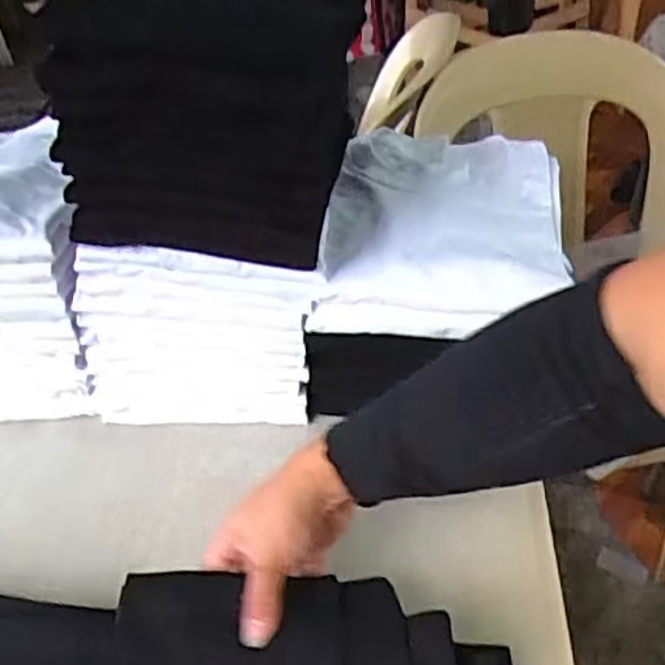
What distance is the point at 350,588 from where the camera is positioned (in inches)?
21.45

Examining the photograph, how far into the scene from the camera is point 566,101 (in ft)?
4.290

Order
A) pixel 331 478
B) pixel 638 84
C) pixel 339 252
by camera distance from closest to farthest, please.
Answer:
pixel 331 478, pixel 339 252, pixel 638 84

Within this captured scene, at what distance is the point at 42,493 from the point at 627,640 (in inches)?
44.04

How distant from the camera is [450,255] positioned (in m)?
0.643

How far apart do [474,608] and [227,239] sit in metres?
0.345

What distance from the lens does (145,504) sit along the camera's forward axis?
68.4 cm

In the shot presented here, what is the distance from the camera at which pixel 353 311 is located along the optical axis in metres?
0.633

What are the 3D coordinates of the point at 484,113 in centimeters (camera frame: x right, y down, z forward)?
(25.8, -37.5, 130.0)

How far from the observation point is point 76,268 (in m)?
0.624

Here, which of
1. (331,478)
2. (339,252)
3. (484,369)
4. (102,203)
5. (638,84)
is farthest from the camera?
(638,84)

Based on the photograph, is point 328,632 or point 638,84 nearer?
point 328,632

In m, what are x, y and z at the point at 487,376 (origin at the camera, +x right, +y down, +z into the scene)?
(0.085, 0.024, 0.419)

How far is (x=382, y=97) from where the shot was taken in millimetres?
1725

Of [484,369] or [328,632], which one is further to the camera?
[328,632]

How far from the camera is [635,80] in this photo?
4.136ft

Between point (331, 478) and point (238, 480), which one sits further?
point (238, 480)

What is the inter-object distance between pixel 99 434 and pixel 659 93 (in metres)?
1.069

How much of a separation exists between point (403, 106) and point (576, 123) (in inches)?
12.50

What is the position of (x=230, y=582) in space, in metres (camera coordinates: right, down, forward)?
(-0.074, 0.181, 0.547)

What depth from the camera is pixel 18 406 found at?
2.409 ft

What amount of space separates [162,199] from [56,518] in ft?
1.020

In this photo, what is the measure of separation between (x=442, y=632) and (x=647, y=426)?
22.8cm
